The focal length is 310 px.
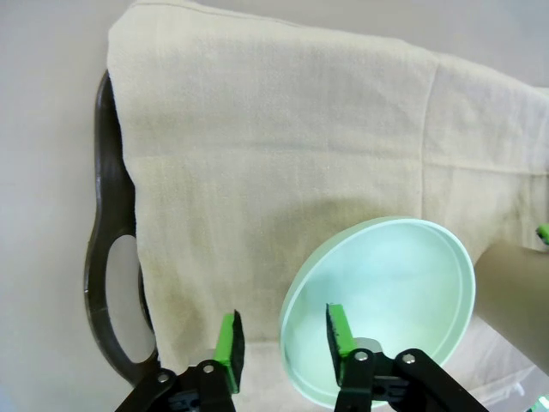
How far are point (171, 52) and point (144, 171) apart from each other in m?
0.06

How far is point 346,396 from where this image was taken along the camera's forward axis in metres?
0.08

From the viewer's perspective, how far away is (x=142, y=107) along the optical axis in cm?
14.4

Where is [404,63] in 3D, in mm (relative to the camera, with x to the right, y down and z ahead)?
(76, -86, 155)

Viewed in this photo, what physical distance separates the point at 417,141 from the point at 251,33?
4.72 inches

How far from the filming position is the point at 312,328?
16.4 centimetres

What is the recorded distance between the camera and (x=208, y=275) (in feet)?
0.58

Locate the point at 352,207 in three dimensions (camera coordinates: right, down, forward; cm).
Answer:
(4.7, -0.2, 18.1)

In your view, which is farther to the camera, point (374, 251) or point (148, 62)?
point (374, 251)

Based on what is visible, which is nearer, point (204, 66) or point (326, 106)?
point (204, 66)

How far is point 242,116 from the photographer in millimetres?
163

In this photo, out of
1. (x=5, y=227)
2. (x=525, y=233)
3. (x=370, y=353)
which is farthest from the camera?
(x=525, y=233)

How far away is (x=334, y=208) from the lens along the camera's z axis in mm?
180

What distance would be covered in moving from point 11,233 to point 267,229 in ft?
0.58

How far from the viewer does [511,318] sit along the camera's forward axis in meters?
0.15

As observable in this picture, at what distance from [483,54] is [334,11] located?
0.13 metres

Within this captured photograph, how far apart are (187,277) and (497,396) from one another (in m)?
0.39

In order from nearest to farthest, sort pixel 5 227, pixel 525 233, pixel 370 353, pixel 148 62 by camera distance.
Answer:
pixel 370 353 → pixel 148 62 → pixel 5 227 → pixel 525 233

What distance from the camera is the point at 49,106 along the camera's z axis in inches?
5.89

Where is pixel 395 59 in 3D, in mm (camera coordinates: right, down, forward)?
(70, -86, 154)

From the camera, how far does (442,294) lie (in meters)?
0.16

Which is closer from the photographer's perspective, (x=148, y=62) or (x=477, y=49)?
(x=148, y=62)

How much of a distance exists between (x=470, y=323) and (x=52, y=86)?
360 mm
